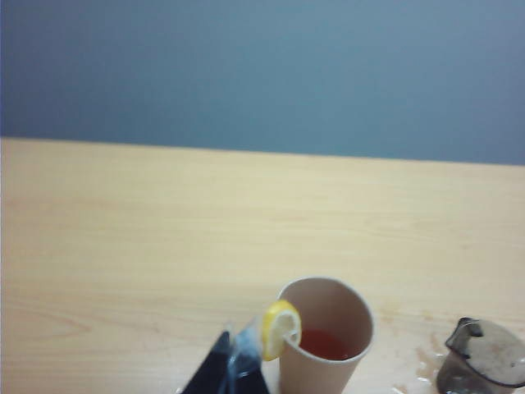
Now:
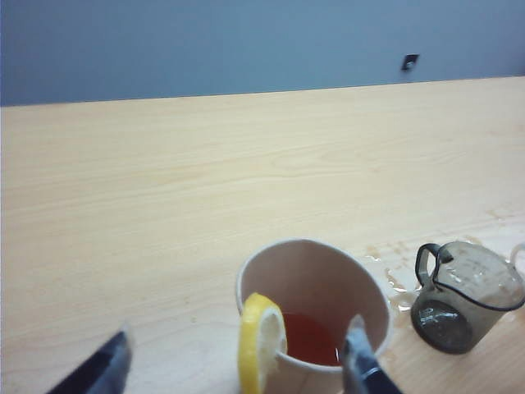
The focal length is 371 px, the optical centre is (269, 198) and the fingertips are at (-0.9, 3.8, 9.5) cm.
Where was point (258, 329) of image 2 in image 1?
[275, 318]
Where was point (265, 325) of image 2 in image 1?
[281, 318]
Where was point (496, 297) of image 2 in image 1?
[502, 376]
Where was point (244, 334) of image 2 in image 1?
[266, 318]
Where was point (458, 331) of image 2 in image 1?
out of view
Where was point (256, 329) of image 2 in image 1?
[274, 318]
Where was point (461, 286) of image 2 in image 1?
[478, 359]
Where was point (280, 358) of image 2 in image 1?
[287, 342]
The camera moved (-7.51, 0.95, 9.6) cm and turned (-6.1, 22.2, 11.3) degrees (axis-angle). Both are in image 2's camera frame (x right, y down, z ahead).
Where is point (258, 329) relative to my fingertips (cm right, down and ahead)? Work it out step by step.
Match in image 1: (275, 318)
Lens distortion: small
Corrected for the turn = (275, 318) rotated by (6.1, -22.2, -11.3) degrees = (149, 292)
Shift in x = 149 - 258 = -109 px
Pixels from centre = 149 - 269 = -120 px
Depth = (focal length × move right - pixels from centre × move ahead) / shift = (371 × (-7.51) - (-120) × 9.6) / (-109) = (-2786.21 - (-1152)) / (-109) = -1634.21 / (-109) = 15.0 cm
Right of the camera = (x - centre x) × depth / focal length = (258 - 269) × 15.0 / 371 = -0.4 cm
Down from the camera = (y - centre y) × depth / focal length = (329 - 198) × 15.0 / 371 = 5.3 cm
From the fingertips = (right, down, depth) - fingertips = (-0.4, 5.3, 15.0) - (-0.9, 3.8, 9.5) = (0.5, 1.5, 5.5) cm
Between the fingers? no
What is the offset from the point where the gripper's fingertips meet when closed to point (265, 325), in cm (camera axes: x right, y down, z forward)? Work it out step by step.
Match in image 1: (281, 318)
Lens distortion: small
Corrected for the turn = (281, 318) rotated by (6.1, -22.2, -11.3) degrees = (155, 290)
Shift in x = 155 - 265 = -110 px
Pixels from centre = 155 - 269 = -114 px
Depth = (focal length × move right - pixels from centre × move ahead) / shift = (371 × (-7.51) - (-114) × 9.6) / (-110) = (-2786.21 - (-1094.4)) / (-110) = -1691.81 / (-110) = 15.4 cm
Right of the camera = (x - centre x) × depth / focal length = (265 - 269) × 15.4 / 371 = -0.2 cm
Down from the camera = (y - centre y) × depth / focal length = (325 - 198) × 15.4 / 371 = 5.3 cm
From the fingertips = (right, down, depth) - fingertips = (-0.2, 5.3, 15.4) - (-0.9, 3.8, 9.5) = (0.7, 1.5, 5.9) cm
Between the fingers? no
